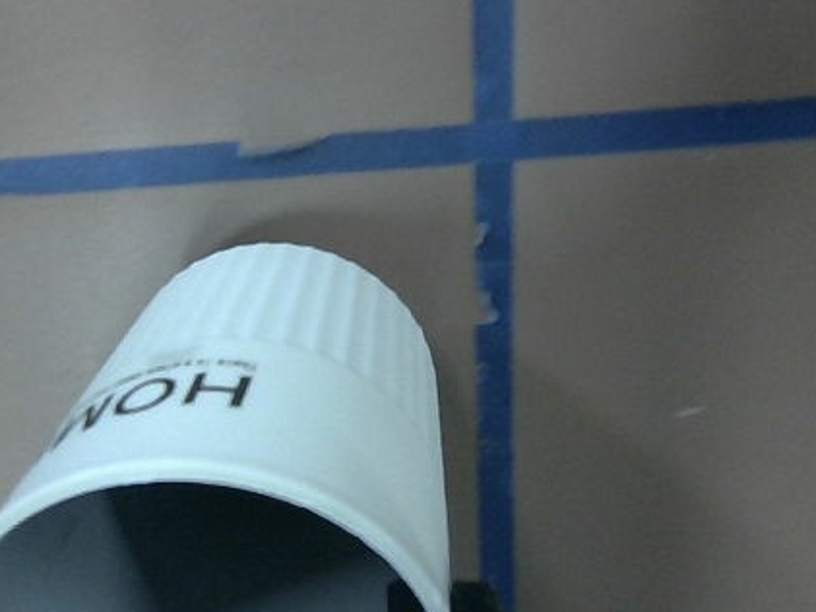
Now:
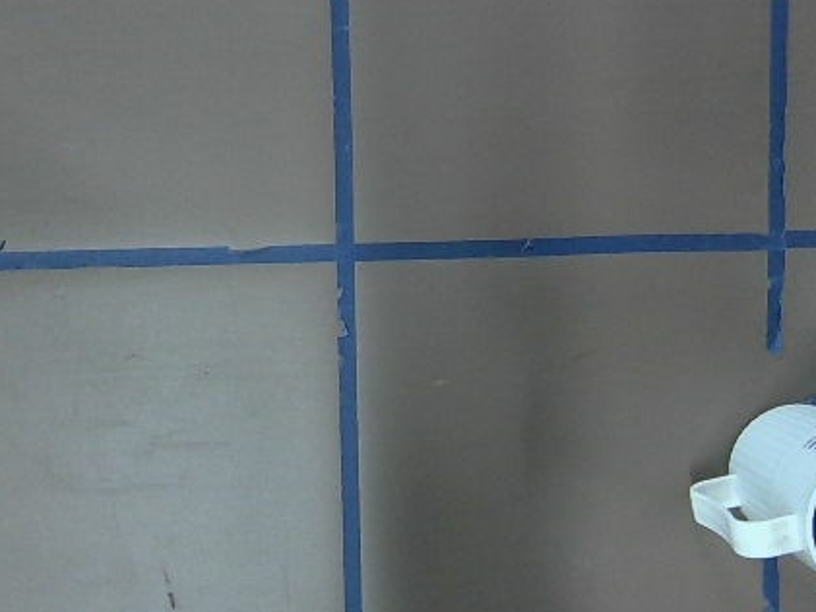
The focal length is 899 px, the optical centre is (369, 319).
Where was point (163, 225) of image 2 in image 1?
[95, 102]
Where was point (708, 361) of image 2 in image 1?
out of view
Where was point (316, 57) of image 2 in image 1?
out of view
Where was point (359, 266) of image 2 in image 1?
[525, 169]
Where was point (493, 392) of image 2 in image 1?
[815, 428]
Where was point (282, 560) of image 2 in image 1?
out of view
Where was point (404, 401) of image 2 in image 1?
[620, 449]
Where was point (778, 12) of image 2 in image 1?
out of view
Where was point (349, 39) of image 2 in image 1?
out of view
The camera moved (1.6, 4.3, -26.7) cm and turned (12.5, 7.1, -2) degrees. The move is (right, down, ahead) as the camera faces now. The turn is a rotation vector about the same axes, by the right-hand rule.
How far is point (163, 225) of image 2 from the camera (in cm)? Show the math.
In image 1: (95, 102)
Lens distortion: small
Corrected for the turn = (95, 102) rotated by (-12.5, -7.1, 2) degrees = (-18, 286)
Parallax in x = -18 − 163 = -181 px
Pixels from centre = -18 − 369 = -387 px
Depth = (focal length × move right − pixels from centre × move ahead) ÷ parallax = (899 × 1.6 − (-387) × (-26.7)) ÷ (-181) = (1438.4 − 10332.9) ÷ (-181) = -8894.5 ÷ (-181) = 49.1 cm
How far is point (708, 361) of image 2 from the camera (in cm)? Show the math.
In image 1: out of view, so can't triangulate
Depth ≈ 50.4 cm
